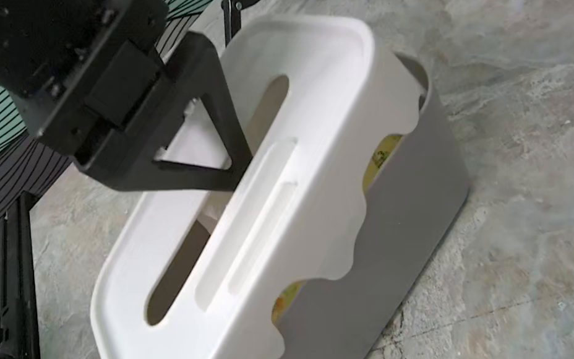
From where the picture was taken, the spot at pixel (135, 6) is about 15.4 centimeters away.
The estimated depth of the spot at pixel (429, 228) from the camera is 21.6 centimeters.
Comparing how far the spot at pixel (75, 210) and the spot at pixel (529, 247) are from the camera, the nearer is the spot at pixel (529, 247).
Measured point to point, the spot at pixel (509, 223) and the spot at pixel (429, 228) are 4.0 centimeters apart.
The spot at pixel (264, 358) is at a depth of 17.3 centimeters.
